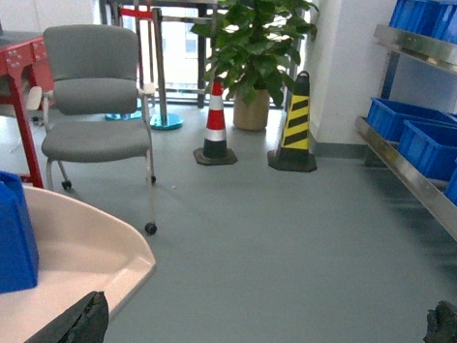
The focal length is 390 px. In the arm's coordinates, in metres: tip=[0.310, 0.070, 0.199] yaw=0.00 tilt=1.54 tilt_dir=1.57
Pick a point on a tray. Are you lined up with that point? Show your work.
Tray: pixel (60, 260)
Spot straight below the gripper: below the image
Gap right in the image ≈ -0.157 m
Gap up in the image ≈ 0.188 m
Image right, in the arm's axes = (cos(yaw), sin(yaw)) = (cos(0.00), sin(0.00)) = (1.000, 0.000)
Image up, in the arm's axes = (-sin(yaw), cos(yaw)) = (0.000, 1.000)
Move = gap right × image right + gap up × image up = -0.157 × (1.000, 0.000) + 0.188 × (0.000, 1.000) = (-0.157, 0.188) m
Goal = tip + move = (0.310, 0.070) + (-0.157, 0.188) = (0.153, 0.258) m
Distance to move = √((-0.157)² + 0.188²) = 0.245 m
Lined up (within 0.02 m)? 0.245 ≥ 0.02, so no
